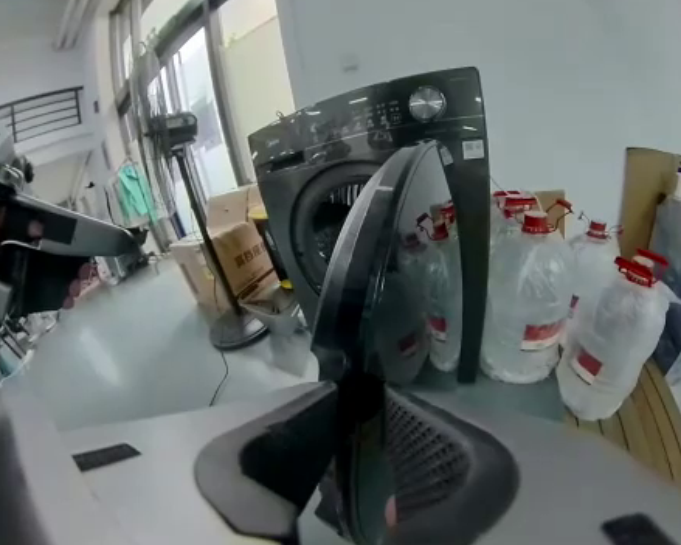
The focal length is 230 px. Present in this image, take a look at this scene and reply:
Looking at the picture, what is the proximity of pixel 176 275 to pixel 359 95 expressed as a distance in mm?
2882

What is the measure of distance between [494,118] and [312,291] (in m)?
1.139

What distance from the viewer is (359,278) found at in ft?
0.357

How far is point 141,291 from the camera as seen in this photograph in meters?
2.369

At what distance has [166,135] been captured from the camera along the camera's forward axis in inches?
33.12

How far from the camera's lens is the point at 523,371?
597mm

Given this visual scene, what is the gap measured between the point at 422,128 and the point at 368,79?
3.144 ft

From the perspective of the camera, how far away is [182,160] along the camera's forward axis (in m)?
0.959

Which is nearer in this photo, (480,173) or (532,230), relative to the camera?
(480,173)

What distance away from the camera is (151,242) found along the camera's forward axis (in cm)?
346.3

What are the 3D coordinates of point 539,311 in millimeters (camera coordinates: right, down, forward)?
(520, 107, 495)

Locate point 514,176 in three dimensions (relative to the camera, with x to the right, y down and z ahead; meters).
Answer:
(0.858, -0.480, 0.938)

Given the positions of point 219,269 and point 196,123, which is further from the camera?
point 219,269

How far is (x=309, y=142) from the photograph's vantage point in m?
0.517

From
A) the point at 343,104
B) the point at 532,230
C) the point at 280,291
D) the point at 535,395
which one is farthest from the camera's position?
the point at 280,291

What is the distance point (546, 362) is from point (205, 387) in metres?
1.410

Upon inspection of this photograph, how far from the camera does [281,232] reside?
71.6cm
